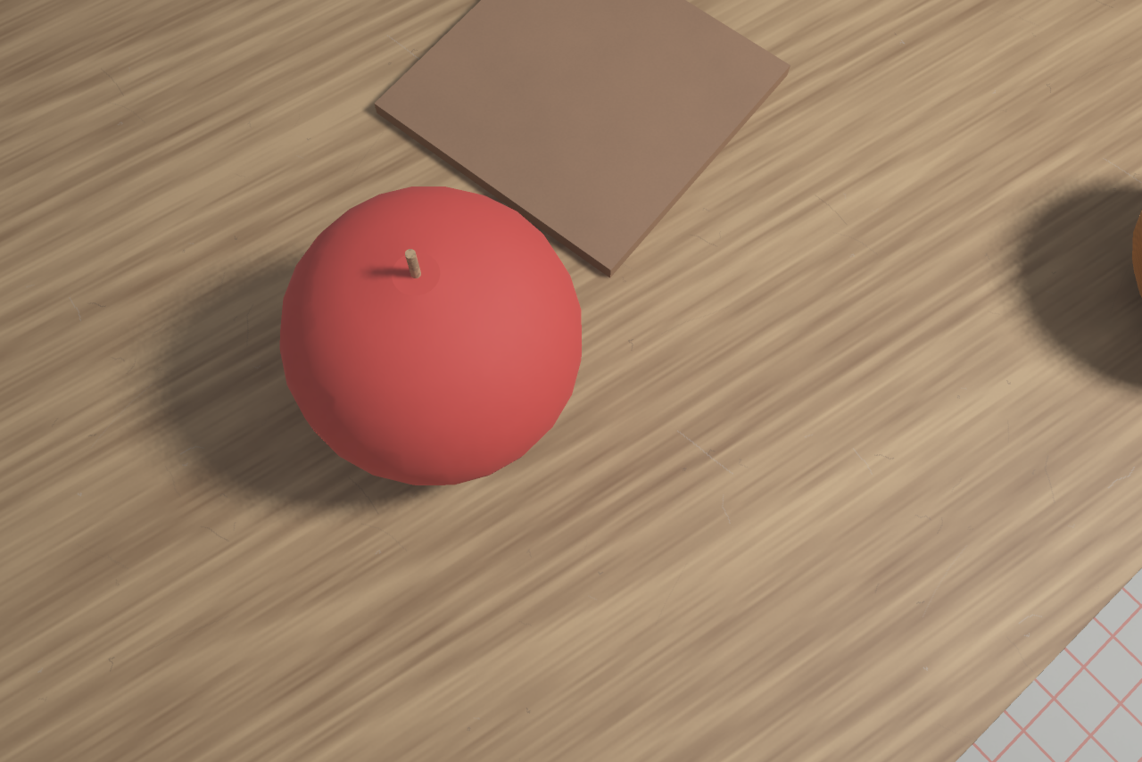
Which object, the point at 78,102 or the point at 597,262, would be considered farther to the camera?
the point at 78,102

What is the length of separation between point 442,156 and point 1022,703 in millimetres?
240

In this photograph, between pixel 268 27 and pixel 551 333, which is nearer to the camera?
pixel 551 333

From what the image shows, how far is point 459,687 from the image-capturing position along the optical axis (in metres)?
0.293

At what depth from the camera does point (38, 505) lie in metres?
0.311

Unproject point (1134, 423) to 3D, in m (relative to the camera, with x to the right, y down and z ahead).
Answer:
(0.171, 0.013, 0.322)

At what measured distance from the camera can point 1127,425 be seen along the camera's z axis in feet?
1.056

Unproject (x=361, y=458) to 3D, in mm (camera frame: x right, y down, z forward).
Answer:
(-53, 20, 271)

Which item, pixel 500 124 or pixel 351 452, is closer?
pixel 351 452

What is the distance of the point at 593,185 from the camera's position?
1.132 ft

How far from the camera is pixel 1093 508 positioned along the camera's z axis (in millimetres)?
312

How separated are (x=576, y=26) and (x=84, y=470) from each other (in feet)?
0.708

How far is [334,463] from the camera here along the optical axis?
1.037 ft

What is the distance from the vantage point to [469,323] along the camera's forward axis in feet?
0.832

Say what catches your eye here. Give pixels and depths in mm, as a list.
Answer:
- tile [584,110]: 356 mm

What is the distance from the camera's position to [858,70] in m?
0.369

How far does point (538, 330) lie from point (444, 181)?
0.357 feet

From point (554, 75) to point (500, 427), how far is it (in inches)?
5.94
